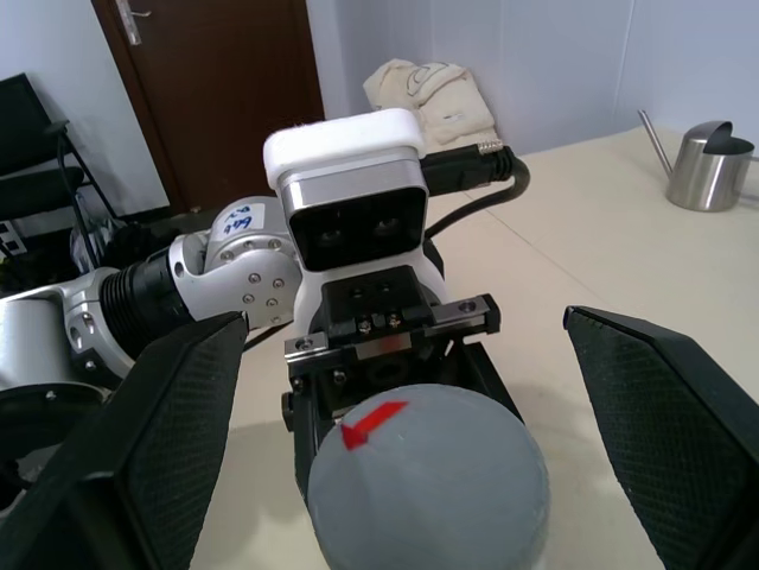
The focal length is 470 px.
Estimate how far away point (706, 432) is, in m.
0.06
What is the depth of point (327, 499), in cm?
9.4
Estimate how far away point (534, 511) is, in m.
0.09
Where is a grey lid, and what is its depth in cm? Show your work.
Location: (427, 481)
Endpoints: (310, 476), (548, 476)
Apparent span = 548 − 310 = 238 px
True span ≈ 4.9 cm
Depth = focal length × true span ÷ apparent span = 470 × 4.9 ÷ 238 = 9.7 cm
